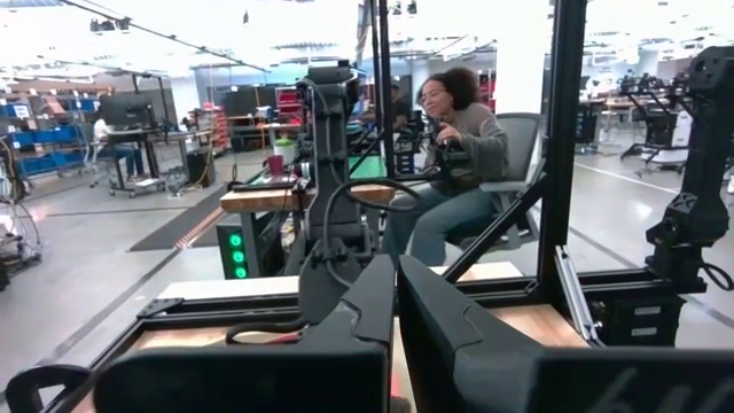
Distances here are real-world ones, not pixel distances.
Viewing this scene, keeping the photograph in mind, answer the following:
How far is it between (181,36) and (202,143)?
1.439 m

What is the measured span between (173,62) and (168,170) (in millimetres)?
1529

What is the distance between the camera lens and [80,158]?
5239 mm

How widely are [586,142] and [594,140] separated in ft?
0.366

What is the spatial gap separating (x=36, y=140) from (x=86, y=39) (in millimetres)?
1473

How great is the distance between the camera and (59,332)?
215.8 cm

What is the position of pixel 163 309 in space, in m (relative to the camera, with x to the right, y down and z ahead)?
(-0.386, 0.187, 0.691)

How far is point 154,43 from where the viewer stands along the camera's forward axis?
490.2 centimetres

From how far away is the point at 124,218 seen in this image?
4.204 metres

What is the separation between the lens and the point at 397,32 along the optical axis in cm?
480.7

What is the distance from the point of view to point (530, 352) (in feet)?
0.123

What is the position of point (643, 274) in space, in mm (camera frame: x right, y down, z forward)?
(522, 124, 698)

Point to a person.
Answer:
[486,147]

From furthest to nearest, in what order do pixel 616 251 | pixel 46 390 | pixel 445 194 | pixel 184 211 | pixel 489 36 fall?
pixel 489 36, pixel 184 211, pixel 616 251, pixel 445 194, pixel 46 390

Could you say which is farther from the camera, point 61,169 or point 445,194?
point 61,169

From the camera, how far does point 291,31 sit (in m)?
4.943

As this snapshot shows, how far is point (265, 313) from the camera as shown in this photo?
662 millimetres

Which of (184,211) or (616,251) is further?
(184,211)
